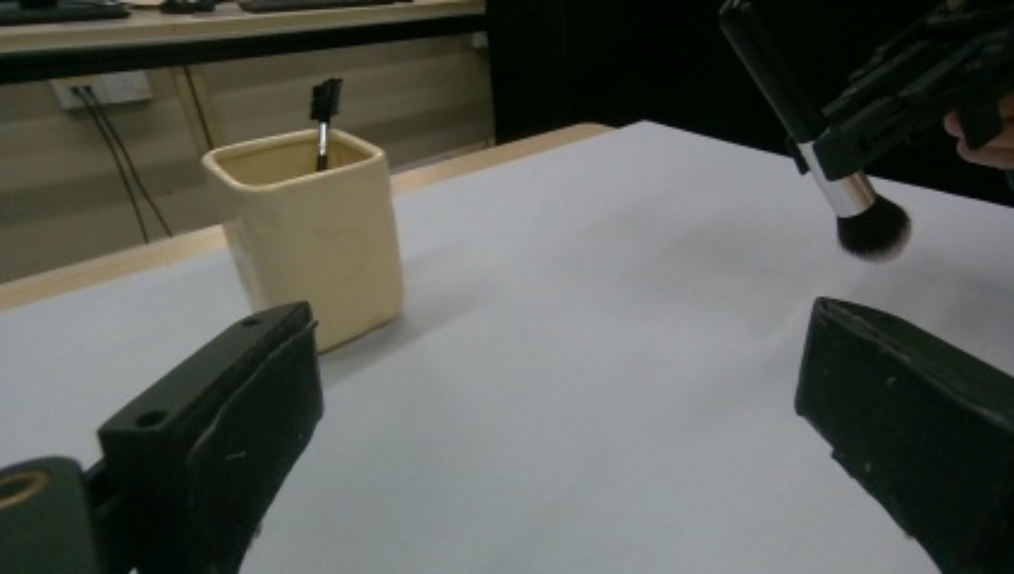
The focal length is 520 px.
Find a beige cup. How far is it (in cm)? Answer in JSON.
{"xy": [307, 218], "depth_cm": 26.1}
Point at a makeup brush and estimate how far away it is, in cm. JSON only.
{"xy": [874, 226], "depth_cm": 27.2}
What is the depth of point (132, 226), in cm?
127.1
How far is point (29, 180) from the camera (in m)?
1.108
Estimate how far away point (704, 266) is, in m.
0.393
